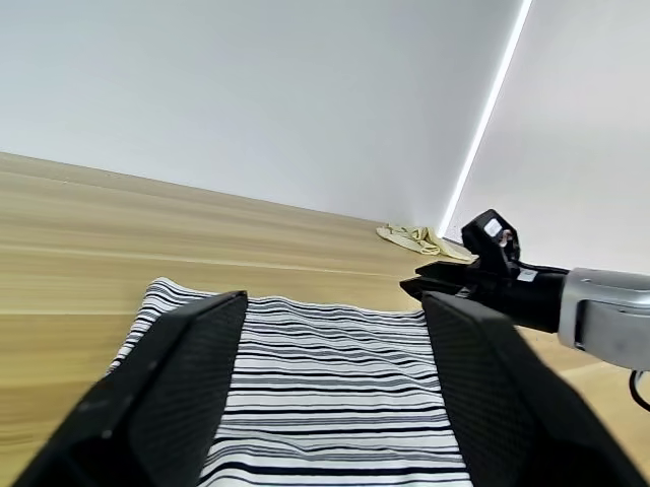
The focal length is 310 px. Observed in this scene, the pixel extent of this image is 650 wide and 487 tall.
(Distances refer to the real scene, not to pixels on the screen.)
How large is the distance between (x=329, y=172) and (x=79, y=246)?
1.934 ft

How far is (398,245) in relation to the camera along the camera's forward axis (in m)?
0.77

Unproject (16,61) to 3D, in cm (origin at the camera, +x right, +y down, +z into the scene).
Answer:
(-50.6, -32.6, 47.9)

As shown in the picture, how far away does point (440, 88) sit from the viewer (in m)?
0.84

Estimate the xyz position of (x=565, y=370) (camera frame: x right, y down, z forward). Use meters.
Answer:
(0.273, 0.126, 0.357)

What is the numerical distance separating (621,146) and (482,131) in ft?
1.15

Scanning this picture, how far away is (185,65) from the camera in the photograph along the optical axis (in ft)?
1.92

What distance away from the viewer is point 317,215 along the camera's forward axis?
79.7cm

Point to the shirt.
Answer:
(325, 356)

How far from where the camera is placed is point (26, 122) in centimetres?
51.8

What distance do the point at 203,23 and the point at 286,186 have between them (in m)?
0.35

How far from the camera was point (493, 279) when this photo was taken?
11.94 inches

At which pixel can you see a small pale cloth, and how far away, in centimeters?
[412, 238], 85.4 centimeters

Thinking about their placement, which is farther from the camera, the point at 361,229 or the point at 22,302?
the point at 361,229

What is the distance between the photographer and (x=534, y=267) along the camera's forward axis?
0.29 metres

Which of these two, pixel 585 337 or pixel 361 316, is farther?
pixel 361 316

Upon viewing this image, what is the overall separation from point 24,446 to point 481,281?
1.150 feet

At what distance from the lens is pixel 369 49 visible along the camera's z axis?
72.3cm

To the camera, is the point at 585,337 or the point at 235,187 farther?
the point at 235,187
